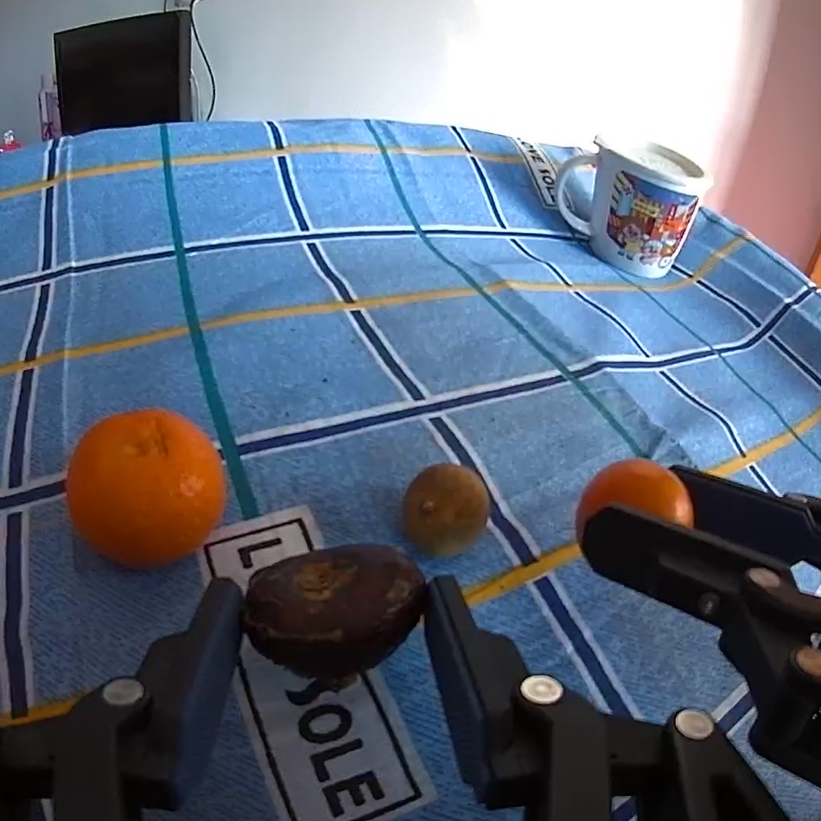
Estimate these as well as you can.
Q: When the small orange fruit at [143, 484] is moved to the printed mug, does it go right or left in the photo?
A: Right.
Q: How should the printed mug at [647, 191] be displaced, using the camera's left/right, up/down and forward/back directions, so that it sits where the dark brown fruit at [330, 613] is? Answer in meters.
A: 0.224 meters left; 0.221 meters down; 0.184 meters back.
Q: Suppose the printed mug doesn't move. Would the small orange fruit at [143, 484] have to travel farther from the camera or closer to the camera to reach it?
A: Farther.
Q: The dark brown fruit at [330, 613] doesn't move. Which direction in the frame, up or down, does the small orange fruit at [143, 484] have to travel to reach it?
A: Down.
